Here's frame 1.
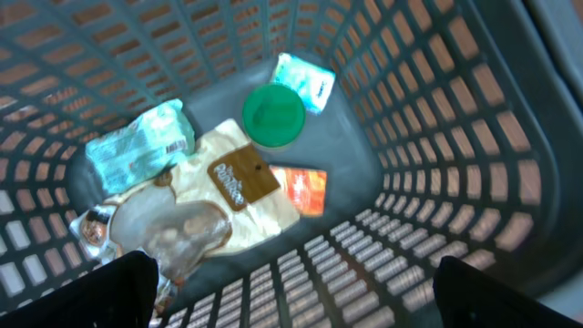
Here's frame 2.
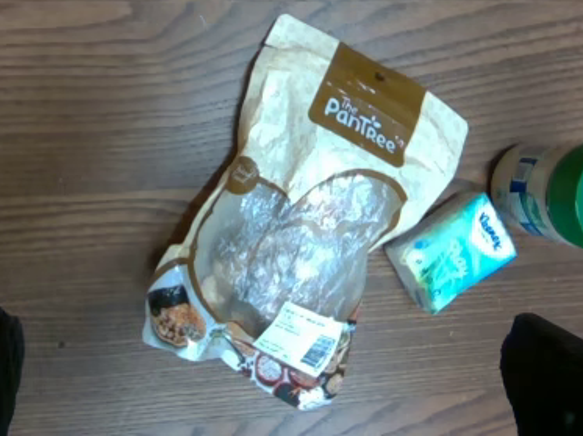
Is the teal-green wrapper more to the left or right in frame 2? Right
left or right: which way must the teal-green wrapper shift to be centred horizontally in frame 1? Right
